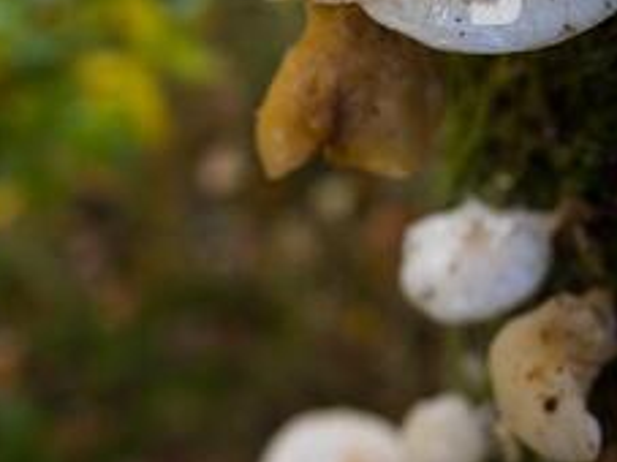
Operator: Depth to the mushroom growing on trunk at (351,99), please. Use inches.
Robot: 13.8 inches
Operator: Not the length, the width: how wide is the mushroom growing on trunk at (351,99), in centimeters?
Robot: 3.5 centimeters
